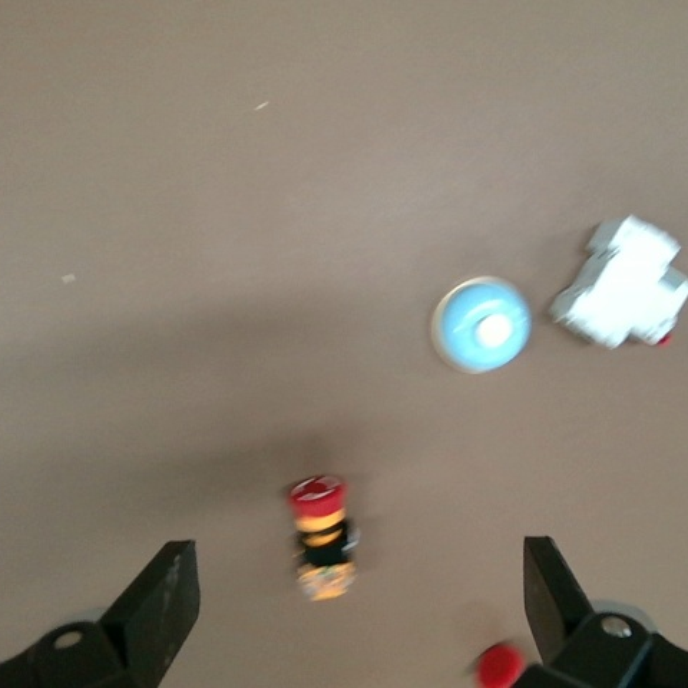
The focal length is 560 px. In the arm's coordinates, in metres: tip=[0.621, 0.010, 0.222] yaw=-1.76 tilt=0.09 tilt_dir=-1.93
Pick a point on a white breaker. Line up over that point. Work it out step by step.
White breaker: pixel (625, 294)
Going straight down, the gripper lands at: (350, 390)
Gap right in the image ≈ 0.181 m
Gap up in the image ≈ 0.065 m
Image right, in the arm's axes = (cos(yaw), sin(yaw)) = (cos(-1.76), sin(-1.76)) = (-0.188, -0.982)
Image up, in the arm's axes = (-sin(yaw), cos(yaw)) = (0.982, -0.188)
Move = gap right × image right + gap up × image up = 0.181 × (-0.188, -0.982) + 0.065 × (0.982, -0.188) = (0.030, -0.190) m
New position = tip + move = (0.621, 0.010) + (0.030, -0.190) = (0.651, -0.180) m
Length of the move = √(0.030² + (-0.190)²) = 0.192 m
Lined up before the move (within 0.02 m)? 0.192 ≥ 0.02, so no
